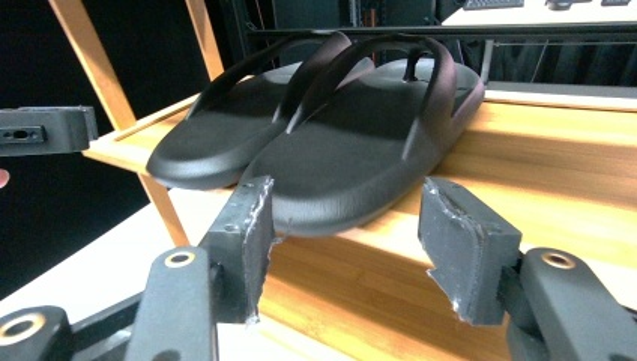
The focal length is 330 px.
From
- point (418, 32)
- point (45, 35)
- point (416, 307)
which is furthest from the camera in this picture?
point (418, 32)

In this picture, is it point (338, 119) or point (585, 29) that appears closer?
point (338, 119)

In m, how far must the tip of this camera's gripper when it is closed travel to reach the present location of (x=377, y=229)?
0.06

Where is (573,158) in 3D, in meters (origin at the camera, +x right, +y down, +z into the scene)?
(0.162, -0.014, 0.206)

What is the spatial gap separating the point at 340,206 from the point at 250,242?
0.08m

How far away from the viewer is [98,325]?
0.198ft

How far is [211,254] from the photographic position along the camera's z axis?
0.07 metres

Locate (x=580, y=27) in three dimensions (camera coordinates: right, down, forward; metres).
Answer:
(0.722, -0.419, 0.892)

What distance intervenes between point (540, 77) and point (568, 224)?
201.2 cm

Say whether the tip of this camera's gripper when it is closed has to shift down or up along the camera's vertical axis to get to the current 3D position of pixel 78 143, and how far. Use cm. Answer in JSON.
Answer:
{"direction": "up", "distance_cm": 2.7}

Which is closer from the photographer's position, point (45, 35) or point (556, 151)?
point (556, 151)

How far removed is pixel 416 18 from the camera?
180.0cm

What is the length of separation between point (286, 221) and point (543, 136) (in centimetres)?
20.2

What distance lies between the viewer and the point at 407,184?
0.561ft

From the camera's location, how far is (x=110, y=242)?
18.88 inches

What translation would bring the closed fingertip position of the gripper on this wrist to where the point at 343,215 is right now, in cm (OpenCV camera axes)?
(0.3, 1.0, 3.9)

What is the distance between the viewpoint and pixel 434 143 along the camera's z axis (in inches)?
7.39

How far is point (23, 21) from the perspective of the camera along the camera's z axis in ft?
2.73

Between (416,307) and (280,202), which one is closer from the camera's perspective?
(280,202)

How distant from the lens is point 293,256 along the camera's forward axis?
411 mm

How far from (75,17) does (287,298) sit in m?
0.33

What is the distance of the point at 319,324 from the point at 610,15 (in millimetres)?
1232

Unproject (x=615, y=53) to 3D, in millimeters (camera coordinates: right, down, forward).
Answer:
(1462, -623, 1600)

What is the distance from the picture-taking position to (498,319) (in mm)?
74

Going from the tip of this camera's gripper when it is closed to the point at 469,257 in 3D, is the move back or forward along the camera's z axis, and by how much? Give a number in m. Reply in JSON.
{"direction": "back", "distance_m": 0.040}

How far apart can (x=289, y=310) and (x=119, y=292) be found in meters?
0.22

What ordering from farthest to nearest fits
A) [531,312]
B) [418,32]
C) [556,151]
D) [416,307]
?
[418,32] → [416,307] → [556,151] → [531,312]
